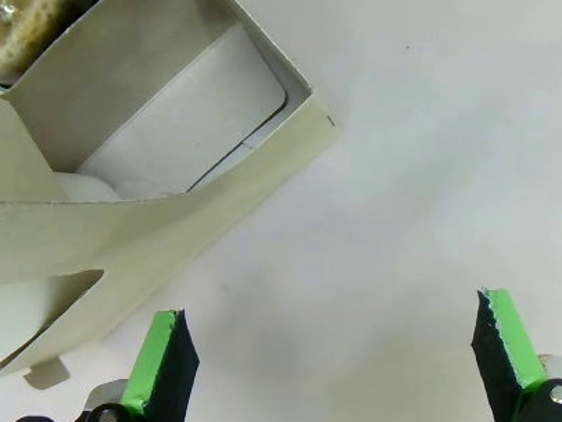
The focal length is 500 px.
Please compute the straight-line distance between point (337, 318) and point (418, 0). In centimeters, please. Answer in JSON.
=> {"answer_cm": 16.8}
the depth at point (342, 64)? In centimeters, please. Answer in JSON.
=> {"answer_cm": 24.7}
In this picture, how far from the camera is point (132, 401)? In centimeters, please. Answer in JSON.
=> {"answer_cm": 9.9}
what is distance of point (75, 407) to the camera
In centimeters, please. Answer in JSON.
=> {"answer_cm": 27.9}
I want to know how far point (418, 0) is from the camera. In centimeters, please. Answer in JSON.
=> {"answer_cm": 23.8}
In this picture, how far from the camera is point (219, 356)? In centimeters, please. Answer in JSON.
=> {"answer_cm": 25.7}
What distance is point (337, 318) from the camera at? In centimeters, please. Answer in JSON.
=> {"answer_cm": 24.4}
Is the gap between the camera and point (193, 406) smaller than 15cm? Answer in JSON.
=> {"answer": false}
